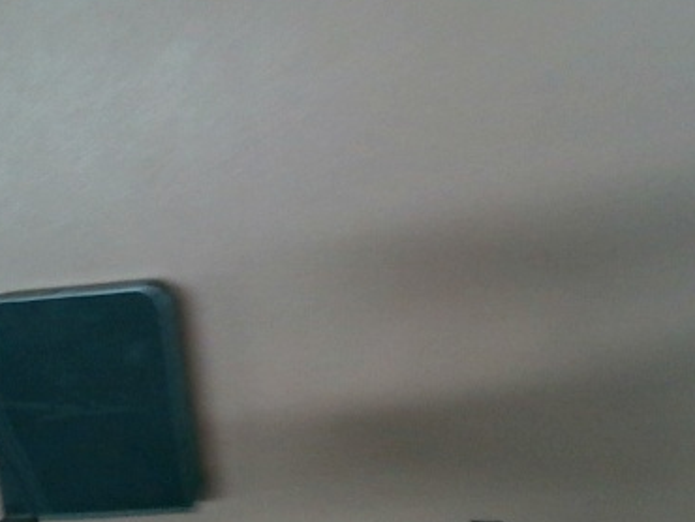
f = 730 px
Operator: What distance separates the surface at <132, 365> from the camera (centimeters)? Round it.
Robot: Approximately 25 centimeters.
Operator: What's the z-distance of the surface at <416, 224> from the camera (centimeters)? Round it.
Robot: Approximately 25 centimeters.
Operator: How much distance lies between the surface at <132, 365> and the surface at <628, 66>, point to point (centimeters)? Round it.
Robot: Approximately 19 centimeters.
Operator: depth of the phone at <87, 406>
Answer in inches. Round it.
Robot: Approximately 10 inches.
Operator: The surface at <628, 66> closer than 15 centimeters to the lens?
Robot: No.
